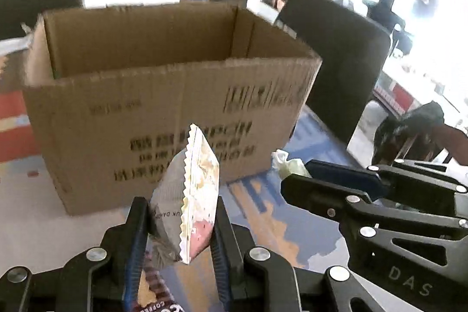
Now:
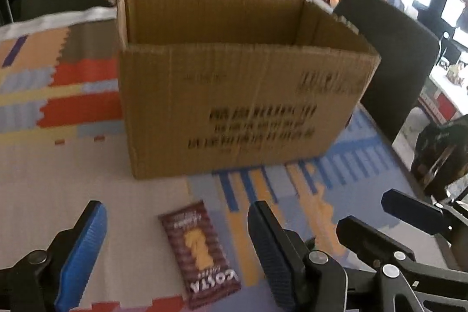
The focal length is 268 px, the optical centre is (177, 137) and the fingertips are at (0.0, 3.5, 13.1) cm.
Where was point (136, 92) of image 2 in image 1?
[47, 128]
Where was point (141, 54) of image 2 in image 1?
[44, 89]
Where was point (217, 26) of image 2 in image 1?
[145, 45]
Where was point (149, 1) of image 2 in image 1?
[70, 26]
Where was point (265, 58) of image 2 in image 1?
[181, 78]
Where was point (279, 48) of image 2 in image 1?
[196, 65]
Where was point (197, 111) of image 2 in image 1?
[116, 141]
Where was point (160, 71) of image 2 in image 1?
[67, 105]
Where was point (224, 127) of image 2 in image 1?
[149, 155]
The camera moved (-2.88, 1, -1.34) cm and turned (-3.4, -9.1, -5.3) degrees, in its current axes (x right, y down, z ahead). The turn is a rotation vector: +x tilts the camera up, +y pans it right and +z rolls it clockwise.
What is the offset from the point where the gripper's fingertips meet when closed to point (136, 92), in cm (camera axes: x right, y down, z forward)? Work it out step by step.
In image 1: (47, 128)
Lens distortion: too large to triangulate
Depth ≈ 18.4 cm
Right of the camera = (x - centre x) * depth / focal length = (136 - 177) * 18.4 / 268 = -2.8 cm
Down from the camera = (y - centre y) * depth / focal length = (92 - 137) * 18.4 / 268 = -3.1 cm
From the fingertips = (right, down, depth) - fingertips = (-2.8, -3.1, 18.4) - (0.0, 3.5, 13.1) = (-2.8, -6.6, 5.3) cm
Between the fingers? no
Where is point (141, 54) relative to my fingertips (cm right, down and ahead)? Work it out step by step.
In image 1: (44, 89)
Lens distortion: too large to triangulate
Depth ≈ 16.2 cm
Right of the camera ≈ -2.2 cm
Down from the camera ≈ -5.2 cm
From the fingertips = (right, down, depth) - fingertips = (-2.2, -5.2, 16.2) - (0.0, 3.5, 13.1) = (-2.2, -8.7, 3.1) cm
Between the fingers? no
